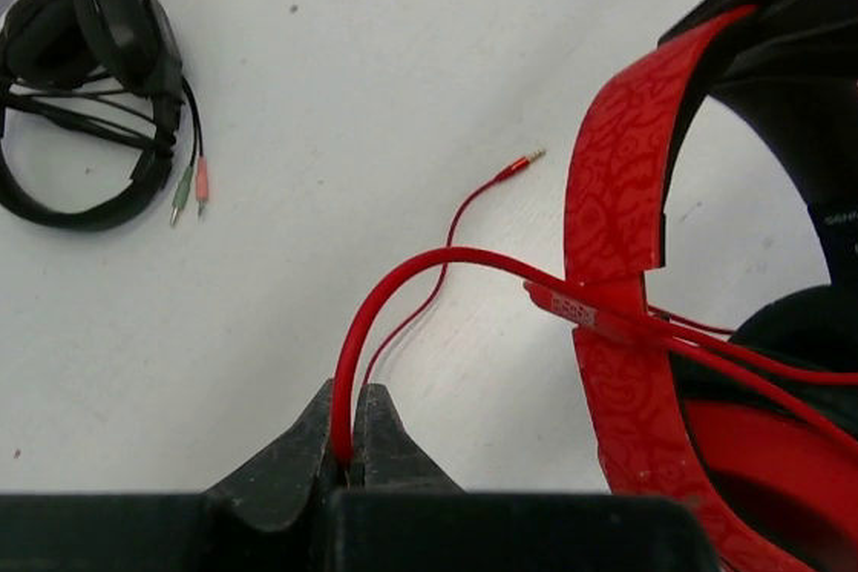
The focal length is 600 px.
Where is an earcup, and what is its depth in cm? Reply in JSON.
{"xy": [109, 0], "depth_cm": 41.2}
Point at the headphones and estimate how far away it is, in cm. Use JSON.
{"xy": [81, 20], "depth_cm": 40.9}
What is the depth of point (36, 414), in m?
0.465
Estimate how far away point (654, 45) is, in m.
0.410
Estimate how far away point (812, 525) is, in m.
0.158
